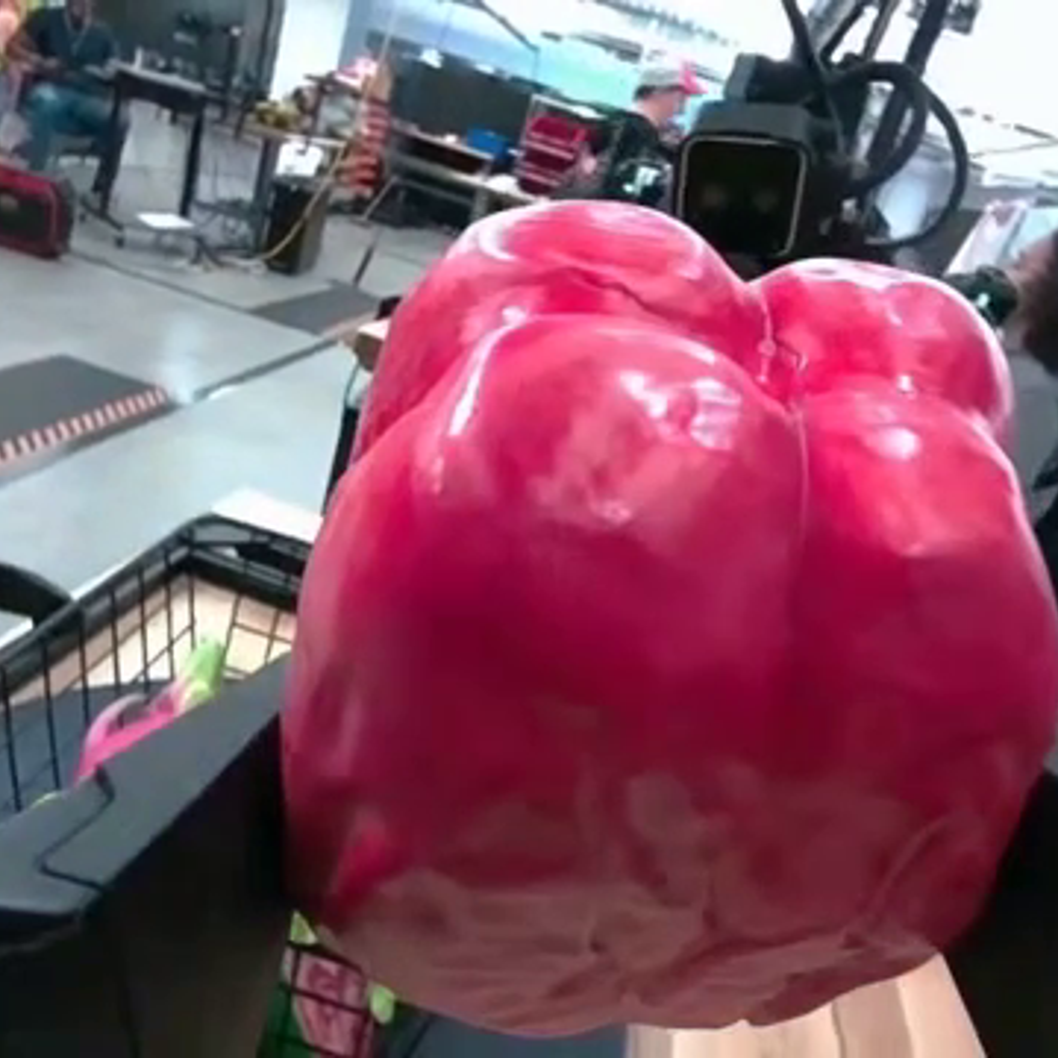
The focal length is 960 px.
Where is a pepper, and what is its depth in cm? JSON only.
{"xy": [674, 615], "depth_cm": 6.8}
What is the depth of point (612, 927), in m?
0.077
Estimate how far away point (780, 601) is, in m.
0.071
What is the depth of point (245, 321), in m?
4.668
